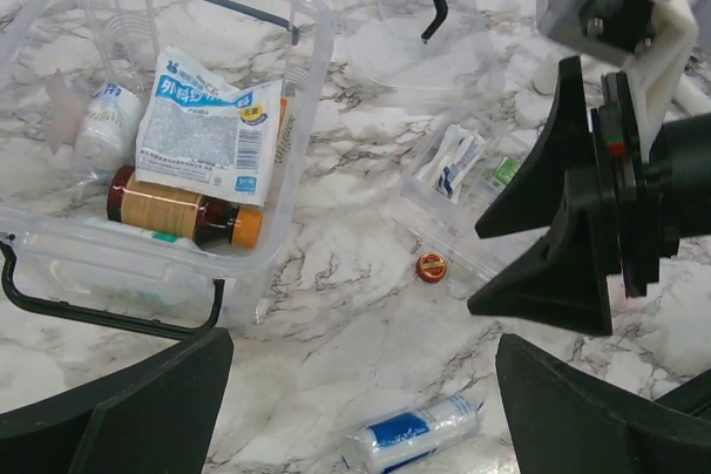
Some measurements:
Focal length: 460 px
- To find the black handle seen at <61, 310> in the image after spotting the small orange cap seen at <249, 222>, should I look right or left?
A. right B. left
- B
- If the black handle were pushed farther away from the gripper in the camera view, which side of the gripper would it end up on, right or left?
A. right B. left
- B
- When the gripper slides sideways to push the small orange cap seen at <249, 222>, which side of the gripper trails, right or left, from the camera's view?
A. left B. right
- B
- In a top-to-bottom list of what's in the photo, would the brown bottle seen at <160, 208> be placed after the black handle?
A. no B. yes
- A
